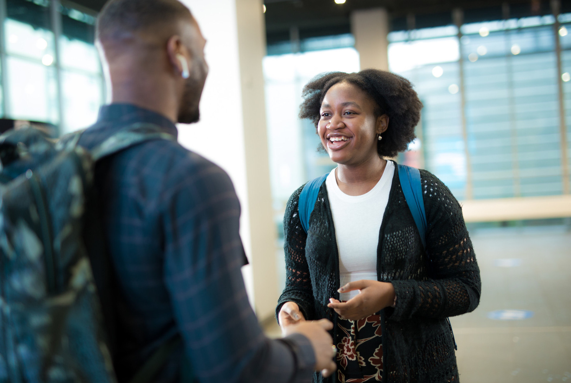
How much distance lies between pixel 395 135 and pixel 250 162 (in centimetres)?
299

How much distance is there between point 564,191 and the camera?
11.7 meters

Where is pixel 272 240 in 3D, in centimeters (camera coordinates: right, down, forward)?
(-16, 60, 548)

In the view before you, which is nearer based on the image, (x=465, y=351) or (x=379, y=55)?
(x=465, y=351)

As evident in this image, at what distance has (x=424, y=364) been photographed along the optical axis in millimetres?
1658

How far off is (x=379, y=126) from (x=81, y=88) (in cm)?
840

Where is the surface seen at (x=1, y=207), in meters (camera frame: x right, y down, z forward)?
(-0.50, 0.03, 0.80)

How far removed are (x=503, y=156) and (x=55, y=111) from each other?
1072cm

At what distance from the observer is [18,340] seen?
0.79 metres

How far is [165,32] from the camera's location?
1.00 m

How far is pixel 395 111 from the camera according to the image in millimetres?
2039

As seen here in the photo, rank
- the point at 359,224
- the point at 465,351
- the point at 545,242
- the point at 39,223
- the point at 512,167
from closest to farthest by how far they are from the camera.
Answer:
1. the point at 39,223
2. the point at 359,224
3. the point at 465,351
4. the point at 545,242
5. the point at 512,167

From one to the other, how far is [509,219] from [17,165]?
12.6m

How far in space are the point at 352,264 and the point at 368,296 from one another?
0.96ft

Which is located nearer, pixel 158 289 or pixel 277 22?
pixel 158 289

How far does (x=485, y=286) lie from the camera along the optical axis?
6.62m

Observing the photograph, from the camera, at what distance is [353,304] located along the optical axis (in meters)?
1.46

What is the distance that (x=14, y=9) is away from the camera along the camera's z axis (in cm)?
752

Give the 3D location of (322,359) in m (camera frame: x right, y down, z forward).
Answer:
(0.08, 0.37, 1.00)

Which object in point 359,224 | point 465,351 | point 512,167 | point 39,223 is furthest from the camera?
point 512,167

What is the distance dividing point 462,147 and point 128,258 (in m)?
12.5

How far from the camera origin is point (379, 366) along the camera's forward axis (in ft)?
5.49

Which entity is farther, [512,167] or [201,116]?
[512,167]
